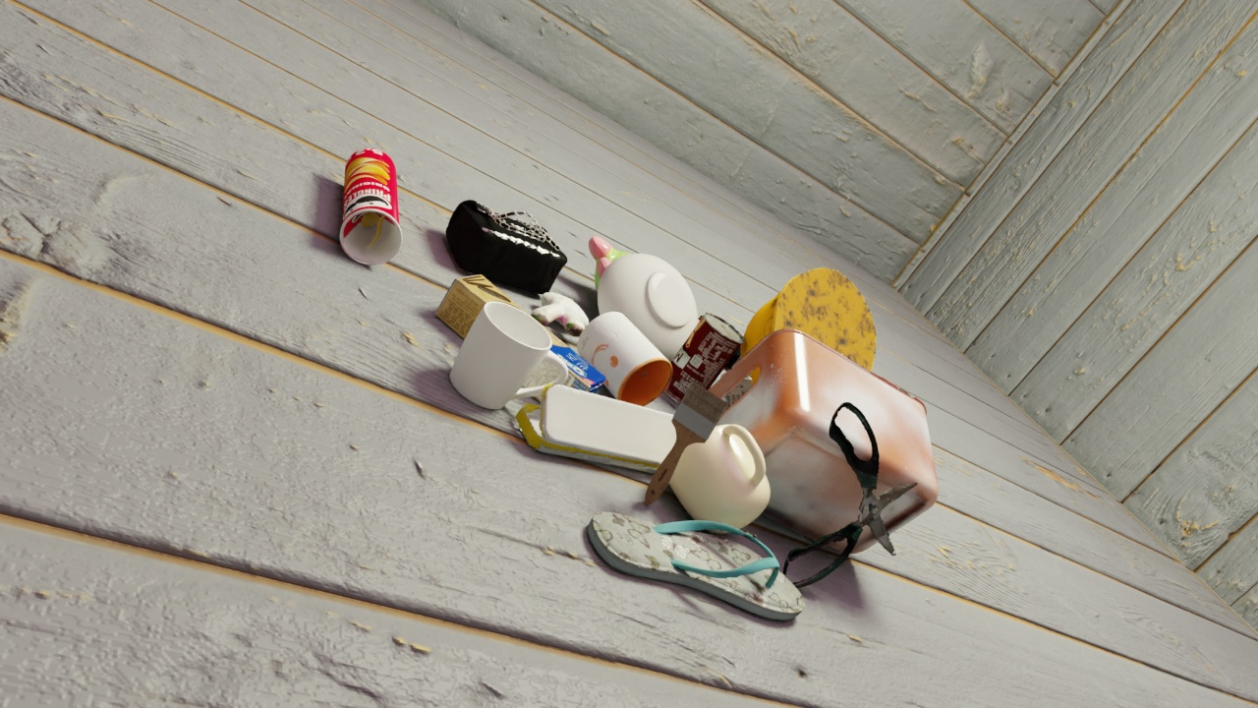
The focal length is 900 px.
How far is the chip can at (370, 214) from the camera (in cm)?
112.5
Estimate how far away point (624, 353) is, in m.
1.122
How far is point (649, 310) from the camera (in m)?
1.285
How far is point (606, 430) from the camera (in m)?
0.961
